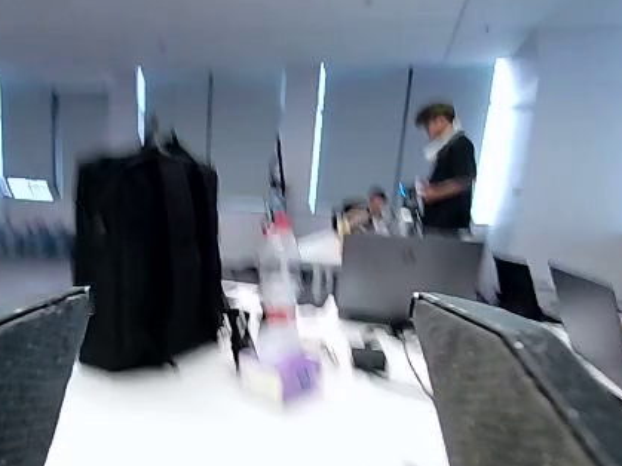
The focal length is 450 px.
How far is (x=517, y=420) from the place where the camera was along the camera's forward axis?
0.063 m

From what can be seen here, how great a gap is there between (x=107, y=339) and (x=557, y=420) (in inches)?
31.21

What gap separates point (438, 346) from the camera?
87 mm

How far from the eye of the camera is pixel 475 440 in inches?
2.84

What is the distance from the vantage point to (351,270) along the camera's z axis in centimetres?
118.2

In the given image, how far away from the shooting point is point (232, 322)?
0.837m

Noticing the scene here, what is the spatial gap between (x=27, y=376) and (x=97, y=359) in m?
0.786

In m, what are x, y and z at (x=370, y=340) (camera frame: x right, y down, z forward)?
(0.140, 0.256, 1.065)

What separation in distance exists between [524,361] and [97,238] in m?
0.757

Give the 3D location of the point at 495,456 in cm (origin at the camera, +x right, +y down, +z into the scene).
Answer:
(2.7, 3.3, 6.7)

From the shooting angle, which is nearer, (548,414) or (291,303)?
(548,414)

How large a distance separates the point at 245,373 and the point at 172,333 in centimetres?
16.1

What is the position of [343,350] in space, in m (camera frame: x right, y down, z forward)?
(0.073, 0.267, 1.003)

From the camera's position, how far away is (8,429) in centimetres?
6.0

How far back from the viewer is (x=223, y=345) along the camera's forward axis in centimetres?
96.2

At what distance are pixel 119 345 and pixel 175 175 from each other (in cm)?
30.8

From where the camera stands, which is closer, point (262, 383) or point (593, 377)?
point (593, 377)

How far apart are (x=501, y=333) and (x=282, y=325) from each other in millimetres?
721

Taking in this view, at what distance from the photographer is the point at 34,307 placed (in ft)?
0.235

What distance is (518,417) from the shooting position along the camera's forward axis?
0.205ft
